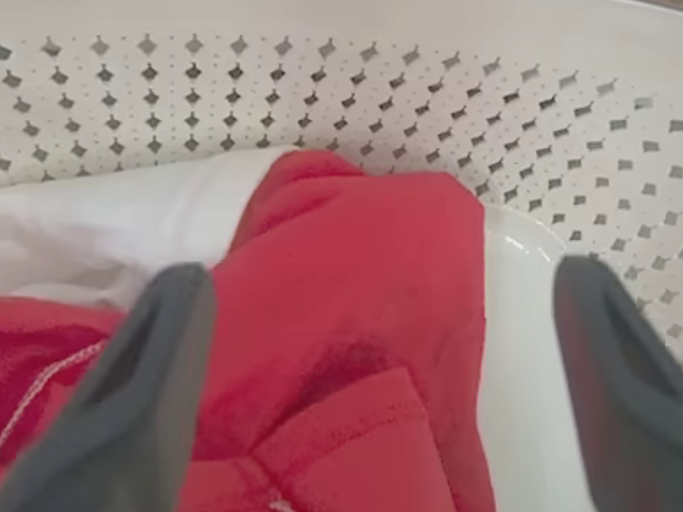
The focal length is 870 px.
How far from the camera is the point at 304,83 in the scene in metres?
0.240

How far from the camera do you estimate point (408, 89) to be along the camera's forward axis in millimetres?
243

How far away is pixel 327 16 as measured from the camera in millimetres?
214

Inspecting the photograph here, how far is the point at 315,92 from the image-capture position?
244mm
